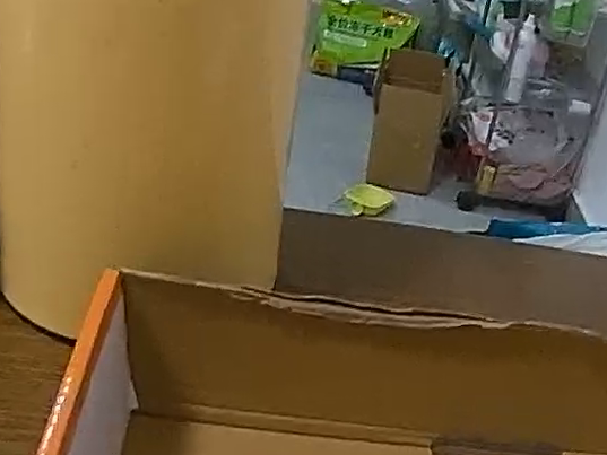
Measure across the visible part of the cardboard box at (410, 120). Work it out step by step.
True span ≈ 16.9 cm
Edges: (374, 114), (442, 126)
Span in pixels = sqrt((442 - 374)^2 + (126 - 114)^2) = 69 px
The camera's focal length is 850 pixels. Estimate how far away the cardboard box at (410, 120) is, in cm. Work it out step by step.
Depth = focal length * true span / span in pixels = 850 * 16.9 / 69 = 208.2 cm
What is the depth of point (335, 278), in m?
0.44
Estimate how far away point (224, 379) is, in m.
0.33
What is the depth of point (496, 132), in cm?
201.1
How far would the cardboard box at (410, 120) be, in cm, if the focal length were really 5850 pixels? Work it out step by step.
Depth = focal length * true span / span in pixels = 5850 * 16.9 / 69 = 1432.8 cm
